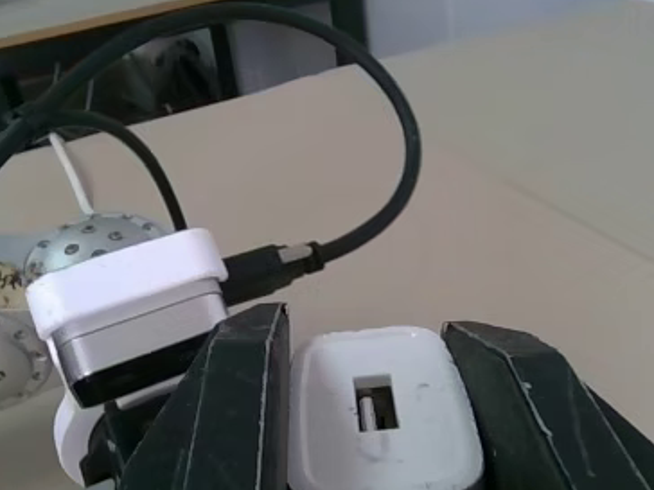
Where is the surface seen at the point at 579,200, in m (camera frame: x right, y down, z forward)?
(0.160, -0.029, 0.455)

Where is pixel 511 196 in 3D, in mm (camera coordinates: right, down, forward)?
(120, -32, 468)

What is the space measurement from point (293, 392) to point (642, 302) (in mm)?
315

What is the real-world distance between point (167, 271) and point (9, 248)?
11.8 centimetres

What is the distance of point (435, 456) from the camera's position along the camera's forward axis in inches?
2.99

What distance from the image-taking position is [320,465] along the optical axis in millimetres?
77

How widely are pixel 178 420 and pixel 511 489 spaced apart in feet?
0.110

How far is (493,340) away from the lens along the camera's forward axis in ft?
0.269

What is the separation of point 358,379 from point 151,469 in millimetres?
33

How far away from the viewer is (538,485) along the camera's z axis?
0.212 feet

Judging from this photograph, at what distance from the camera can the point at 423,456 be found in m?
0.076

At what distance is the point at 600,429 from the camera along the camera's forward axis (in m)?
0.066

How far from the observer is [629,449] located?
64 millimetres

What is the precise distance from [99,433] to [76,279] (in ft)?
0.179

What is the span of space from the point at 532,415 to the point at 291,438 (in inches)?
1.09

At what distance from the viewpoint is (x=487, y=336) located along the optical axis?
84 mm

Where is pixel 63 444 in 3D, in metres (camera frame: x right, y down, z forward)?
(-0.077, 0.059, 0.205)

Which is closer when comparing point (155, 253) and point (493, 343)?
point (493, 343)

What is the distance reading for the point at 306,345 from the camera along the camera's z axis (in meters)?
0.094
